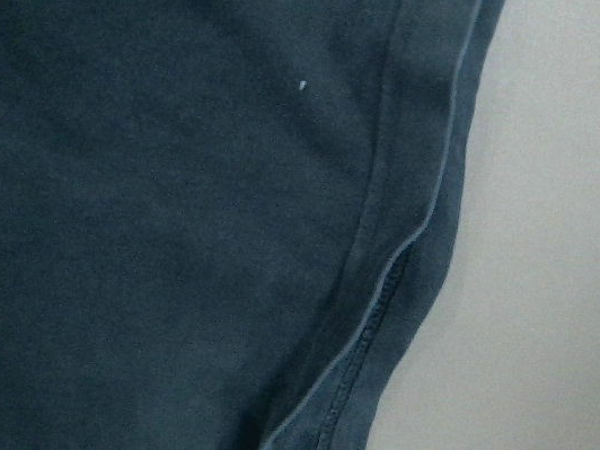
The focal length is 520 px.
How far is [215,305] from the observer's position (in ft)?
0.554

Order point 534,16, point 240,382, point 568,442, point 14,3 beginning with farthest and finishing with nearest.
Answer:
point 568,442, point 534,16, point 240,382, point 14,3

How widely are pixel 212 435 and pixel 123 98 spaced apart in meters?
0.114

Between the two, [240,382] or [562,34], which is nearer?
[240,382]

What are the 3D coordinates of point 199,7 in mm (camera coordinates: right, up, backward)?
(-31, 66, -159)

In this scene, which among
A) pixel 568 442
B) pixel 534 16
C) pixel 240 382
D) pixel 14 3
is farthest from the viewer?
pixel 568 442

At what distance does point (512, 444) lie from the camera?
211mm

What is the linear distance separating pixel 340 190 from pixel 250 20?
0.059 meters

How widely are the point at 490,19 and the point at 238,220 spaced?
0.113 metres

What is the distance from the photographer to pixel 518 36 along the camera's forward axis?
0.638 feet

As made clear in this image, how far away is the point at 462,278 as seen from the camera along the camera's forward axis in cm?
19.8

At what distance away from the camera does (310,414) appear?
7.04 inches

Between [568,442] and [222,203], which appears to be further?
[568,442]

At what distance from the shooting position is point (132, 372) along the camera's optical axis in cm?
16.5

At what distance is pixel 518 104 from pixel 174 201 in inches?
5.11

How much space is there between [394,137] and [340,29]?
3.8cm

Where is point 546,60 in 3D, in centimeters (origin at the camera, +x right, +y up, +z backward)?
(9.1, 6.1, -19.8)

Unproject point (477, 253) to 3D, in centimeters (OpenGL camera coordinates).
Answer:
(6.7, -1.1, -19.9)

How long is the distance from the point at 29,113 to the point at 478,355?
17.8 centimetres

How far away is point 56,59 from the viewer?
153mm

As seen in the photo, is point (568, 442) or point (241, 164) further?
point (568, 442)

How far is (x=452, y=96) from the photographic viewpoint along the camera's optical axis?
0.548ft

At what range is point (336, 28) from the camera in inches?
6.51
